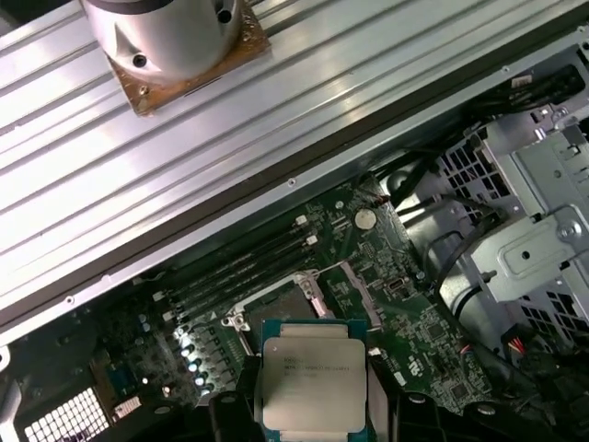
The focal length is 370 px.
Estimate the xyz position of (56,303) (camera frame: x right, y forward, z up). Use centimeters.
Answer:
(-12.9, 19.6, -4.3)

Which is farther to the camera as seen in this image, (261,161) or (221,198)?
(261,161)

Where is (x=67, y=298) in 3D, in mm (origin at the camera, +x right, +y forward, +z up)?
(-123, 196, -40)

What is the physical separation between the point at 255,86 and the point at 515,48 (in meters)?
0.249

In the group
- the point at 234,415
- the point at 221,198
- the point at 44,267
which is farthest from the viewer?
the point at 44,267

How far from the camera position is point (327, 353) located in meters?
0.145

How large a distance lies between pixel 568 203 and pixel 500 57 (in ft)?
0.427

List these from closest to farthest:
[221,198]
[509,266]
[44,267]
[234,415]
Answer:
1. [234,415]
2. [221,198]
3. [509,266]
4. [44,267]

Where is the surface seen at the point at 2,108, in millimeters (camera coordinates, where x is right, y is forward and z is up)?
(-311, 383, 124)

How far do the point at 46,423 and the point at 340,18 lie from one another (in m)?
0.443

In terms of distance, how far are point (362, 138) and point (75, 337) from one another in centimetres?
25.2

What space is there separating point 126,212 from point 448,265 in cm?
31.3

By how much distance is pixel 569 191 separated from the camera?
26.5cm

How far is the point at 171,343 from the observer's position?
0.340 metres

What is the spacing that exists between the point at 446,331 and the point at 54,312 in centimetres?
31.2

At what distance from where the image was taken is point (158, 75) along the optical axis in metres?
0.357

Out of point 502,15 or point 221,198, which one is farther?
point 502,15

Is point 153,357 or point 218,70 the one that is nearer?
point 153,357

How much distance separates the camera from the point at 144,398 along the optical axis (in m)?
0.319

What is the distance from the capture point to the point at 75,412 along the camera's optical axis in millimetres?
274

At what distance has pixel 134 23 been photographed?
0.299m

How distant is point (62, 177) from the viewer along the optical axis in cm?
38.0

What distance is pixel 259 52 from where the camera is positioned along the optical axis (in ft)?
1.235
